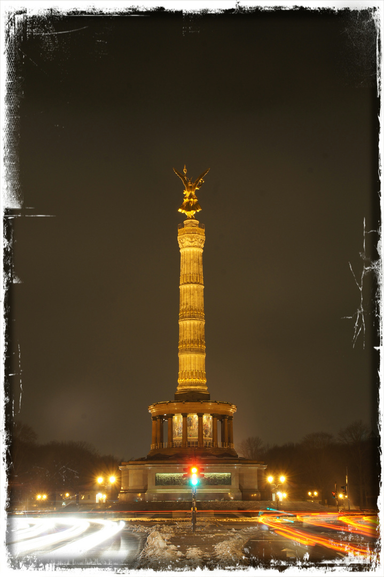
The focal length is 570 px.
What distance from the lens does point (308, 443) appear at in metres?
78.4

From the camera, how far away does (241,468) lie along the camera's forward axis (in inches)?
1599

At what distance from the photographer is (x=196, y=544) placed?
15.3m

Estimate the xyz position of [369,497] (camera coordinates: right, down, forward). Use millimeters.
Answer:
(17462, 20530, 56406)

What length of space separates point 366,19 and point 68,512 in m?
34.1

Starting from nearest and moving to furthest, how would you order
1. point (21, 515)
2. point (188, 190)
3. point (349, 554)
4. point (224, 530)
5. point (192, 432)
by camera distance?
point (349, 554), point (224, 530), point (21, 515), point (192, 432), point (188, 190)

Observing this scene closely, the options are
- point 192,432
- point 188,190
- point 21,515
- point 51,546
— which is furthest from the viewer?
point 188,190

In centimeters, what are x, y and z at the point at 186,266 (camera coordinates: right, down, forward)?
(-46, -186, 4928)

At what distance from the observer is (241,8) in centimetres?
1040

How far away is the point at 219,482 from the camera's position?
131 ft

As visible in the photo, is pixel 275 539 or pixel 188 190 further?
pixel 188 190

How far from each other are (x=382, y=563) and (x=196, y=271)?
3933 centimetres

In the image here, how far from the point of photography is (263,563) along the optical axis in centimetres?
1155

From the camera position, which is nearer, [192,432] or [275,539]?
[275,539]

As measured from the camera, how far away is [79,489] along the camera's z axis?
78.1 meters

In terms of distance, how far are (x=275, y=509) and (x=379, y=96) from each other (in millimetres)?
29990

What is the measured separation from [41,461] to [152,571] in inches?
2727

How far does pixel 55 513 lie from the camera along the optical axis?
120ft

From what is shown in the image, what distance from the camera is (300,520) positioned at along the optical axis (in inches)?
1011

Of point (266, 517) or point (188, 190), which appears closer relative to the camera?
point (266, 517)

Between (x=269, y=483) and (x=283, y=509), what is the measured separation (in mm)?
10009

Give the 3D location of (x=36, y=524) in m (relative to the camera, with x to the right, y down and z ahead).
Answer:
(-7.23, 10.93, 26.62)

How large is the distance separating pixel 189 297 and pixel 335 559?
120 feet
